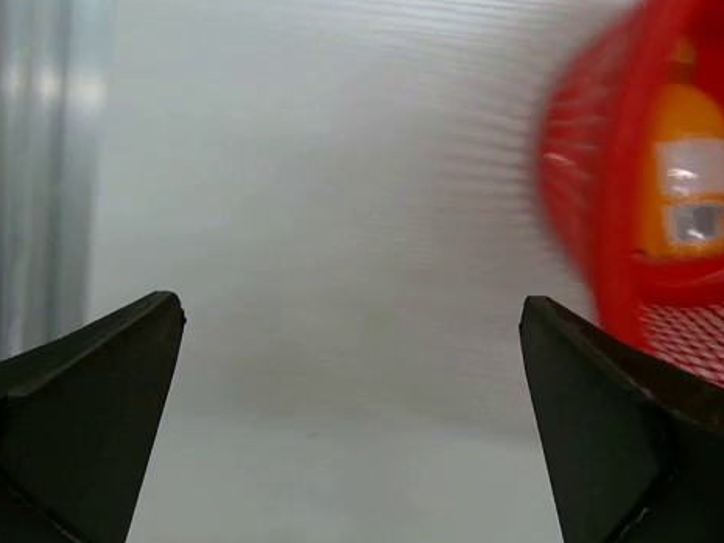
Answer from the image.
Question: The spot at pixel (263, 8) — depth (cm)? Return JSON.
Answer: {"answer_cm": 34.5}

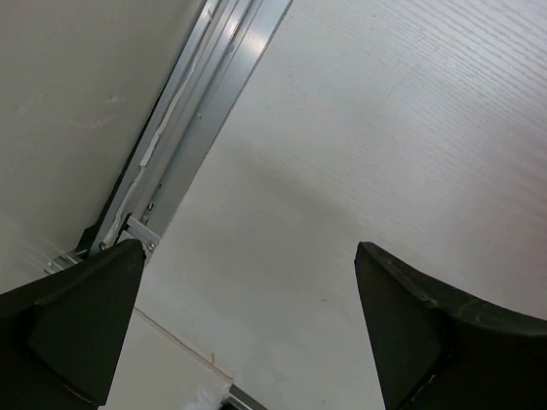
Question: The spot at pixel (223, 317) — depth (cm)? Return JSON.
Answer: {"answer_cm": 36.7}

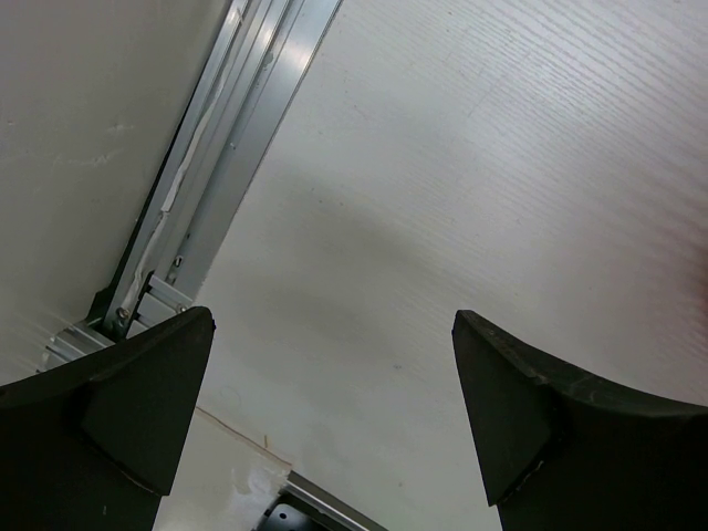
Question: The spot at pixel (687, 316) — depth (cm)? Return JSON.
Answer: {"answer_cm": 26.7}

